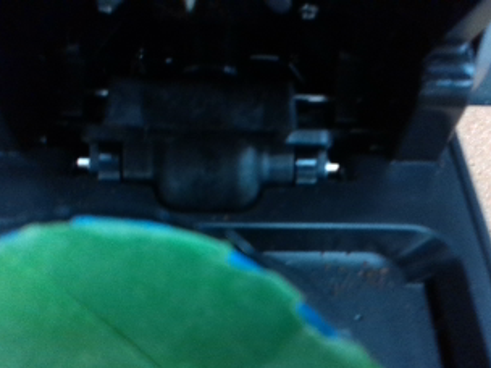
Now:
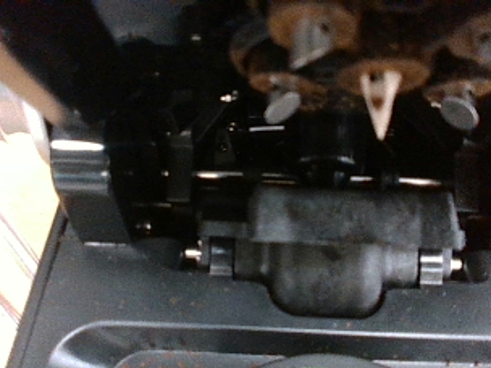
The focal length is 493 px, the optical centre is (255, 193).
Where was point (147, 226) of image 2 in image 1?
[43, 140]
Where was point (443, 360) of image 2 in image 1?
[318, 250]
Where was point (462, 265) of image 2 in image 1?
[339, 168]
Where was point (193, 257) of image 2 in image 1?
[84, 166]
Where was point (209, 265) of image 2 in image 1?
[97, 171]
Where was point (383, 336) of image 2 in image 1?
[258, 227]
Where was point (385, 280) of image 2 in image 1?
[262, 179]
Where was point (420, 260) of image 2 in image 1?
[296, 162]
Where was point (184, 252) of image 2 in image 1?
[76, 162]
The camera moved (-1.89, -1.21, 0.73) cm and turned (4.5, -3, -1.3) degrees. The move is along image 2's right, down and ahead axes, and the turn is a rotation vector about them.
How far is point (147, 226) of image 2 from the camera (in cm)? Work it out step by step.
Same point in image 1: (43, 140)
Lens distortion: small
With the camera's turn undone = (43, 140) rotated by (-4.5, 3, 1.3) degrees = (75, 175)
Disparity in x = 75 - 147 = -72 px
Pixels from centre = 75 - 255 = -180 px
Depth = (focal length * move right - pixels from centre * move ahead) / disparity = (493 * (-1.89) - (-180) * 0.73) / (-72) = (-931.77 - (-131.4)) / (-72) = -800.37 / (-72) = 11.1 cm
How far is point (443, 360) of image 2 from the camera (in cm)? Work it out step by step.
Same point in image 1: (318, 250)
Lens distortion: small
With the camera's turn undone = (318, 250) rotated by (-4.5, 3, 1.3) degrees = (344, 292)
Disparity in x = 344 - 443 = -99 px
Pixels from centre = 344 - 255 = 89 px
Depth = (focal length * move right - pixels from centre * move ahead) / disparity = (493 * (-1.89) - 89 * 0.73) / (-99) = (-931.77 - 64.97) / (-99) = -996.74 / (-99) = 10.1 cm
